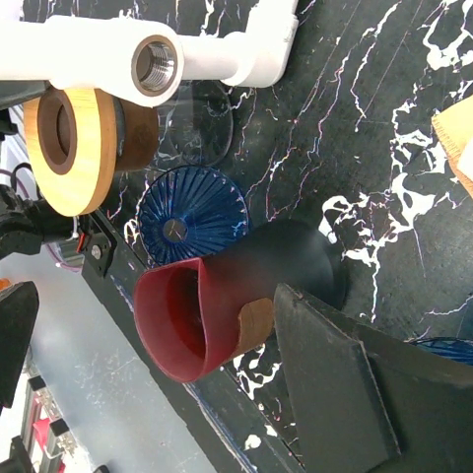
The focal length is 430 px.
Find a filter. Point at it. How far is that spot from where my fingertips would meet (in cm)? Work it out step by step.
Where the fingertips would meet: at (151, 291), depth ≈ 14.9 cm
Filter: at (192, 209), depth ≈ 39.2 cm
Ahead = object depth - fingertip depth = 39.2 - 14.9 = 24.3 cm
Right of the fingertips ≈ 2.5 cm
Down from the fingertips ≈ -4.6 cm
Total distance = √(ahead² + right² + down²) = √(24.3² + 2.5² + (-4.6)²) = 24.9 cm
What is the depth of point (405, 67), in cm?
24.9
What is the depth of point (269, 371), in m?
0.382
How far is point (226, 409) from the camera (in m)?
0.446
